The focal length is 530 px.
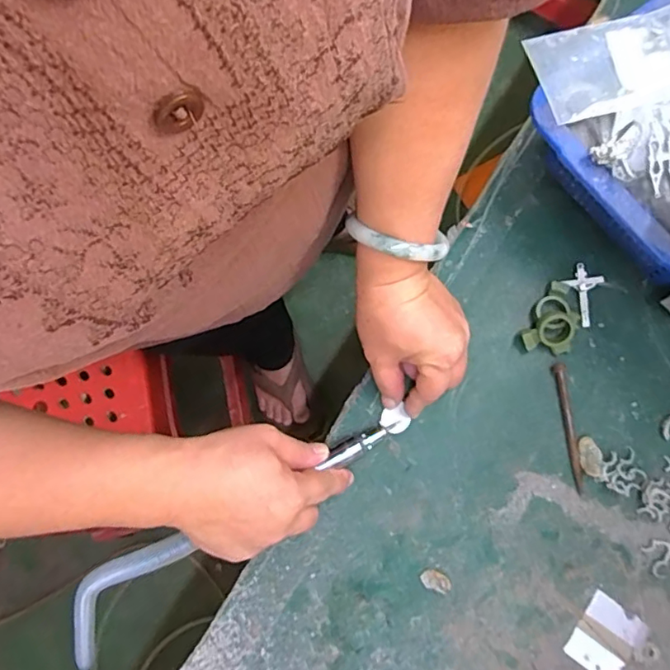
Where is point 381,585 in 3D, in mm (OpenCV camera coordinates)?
(33, 178, 377)

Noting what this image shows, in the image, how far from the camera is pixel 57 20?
0.107 meters

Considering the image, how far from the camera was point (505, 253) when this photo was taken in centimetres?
42.8

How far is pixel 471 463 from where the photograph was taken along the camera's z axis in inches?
15.52

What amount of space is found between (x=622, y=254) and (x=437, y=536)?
261 millimetres

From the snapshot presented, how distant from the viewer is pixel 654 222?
338mm

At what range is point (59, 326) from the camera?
0.158 meters

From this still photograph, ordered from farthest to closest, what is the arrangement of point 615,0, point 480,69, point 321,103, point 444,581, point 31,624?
point 31,624
point 615,0
point 444,581
point 480,69
point 321,103

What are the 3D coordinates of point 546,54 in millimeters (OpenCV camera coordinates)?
(144, -191, 361)

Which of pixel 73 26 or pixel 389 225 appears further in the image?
pixel 389 225

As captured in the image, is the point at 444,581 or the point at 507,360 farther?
the point at 507,360

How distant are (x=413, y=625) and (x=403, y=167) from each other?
30.7 cm

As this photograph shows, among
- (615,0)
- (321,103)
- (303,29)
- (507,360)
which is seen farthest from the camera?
(615,0)

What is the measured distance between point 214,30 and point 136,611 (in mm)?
1150

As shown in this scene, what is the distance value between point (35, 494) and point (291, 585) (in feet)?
0.626

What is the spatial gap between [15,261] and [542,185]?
40.4 cm

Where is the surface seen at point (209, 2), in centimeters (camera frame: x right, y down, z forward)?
(-2.6, -7.0, 11.2)

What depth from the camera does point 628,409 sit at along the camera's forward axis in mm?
397

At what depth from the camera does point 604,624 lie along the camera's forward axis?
366 mm

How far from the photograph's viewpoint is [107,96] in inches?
4.68

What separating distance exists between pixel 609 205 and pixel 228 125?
29.3cm

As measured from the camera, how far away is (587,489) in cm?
38.5
